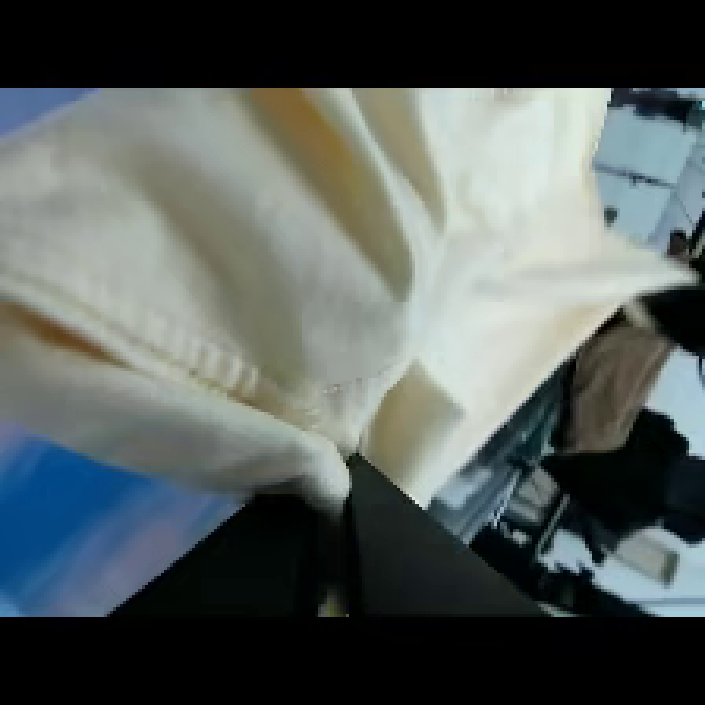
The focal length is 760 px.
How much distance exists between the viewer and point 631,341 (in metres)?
0.921

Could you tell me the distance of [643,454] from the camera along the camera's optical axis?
193.2 cm

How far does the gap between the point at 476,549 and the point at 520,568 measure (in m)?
0.051

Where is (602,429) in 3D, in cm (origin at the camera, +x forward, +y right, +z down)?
(105.5, 38.2, 9.1)

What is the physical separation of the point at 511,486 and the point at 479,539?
5.85 inches

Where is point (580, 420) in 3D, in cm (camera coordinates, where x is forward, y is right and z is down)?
(103.0, 34.3, 7.6)

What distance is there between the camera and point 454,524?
841 millimetres

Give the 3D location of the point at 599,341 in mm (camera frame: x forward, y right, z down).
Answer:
(900, 322, -27)

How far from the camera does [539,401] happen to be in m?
0.978

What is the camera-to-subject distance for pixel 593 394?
98.9 centimetres

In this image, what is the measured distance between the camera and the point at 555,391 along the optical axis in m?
1.022

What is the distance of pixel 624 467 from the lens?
1.964 metres

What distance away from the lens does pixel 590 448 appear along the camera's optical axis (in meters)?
1.081

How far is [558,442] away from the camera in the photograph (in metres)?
1.100
